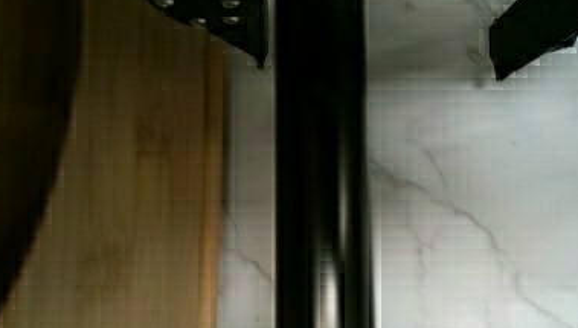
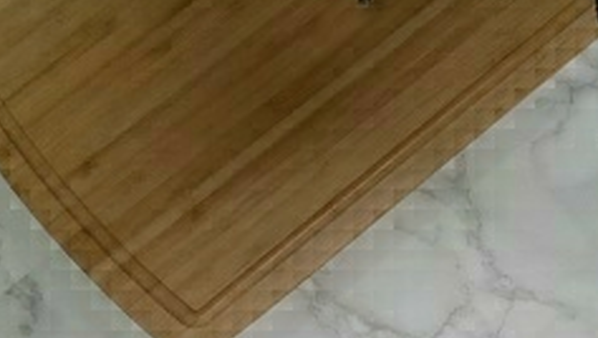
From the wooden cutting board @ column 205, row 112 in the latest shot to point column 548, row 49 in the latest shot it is 20 cm.
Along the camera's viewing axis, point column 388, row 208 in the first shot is 19 cm out.
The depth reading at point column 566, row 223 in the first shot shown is 18 cm.
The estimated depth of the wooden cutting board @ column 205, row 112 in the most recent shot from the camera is 44 cm.
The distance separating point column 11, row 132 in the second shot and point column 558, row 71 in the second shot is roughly 32 cm.
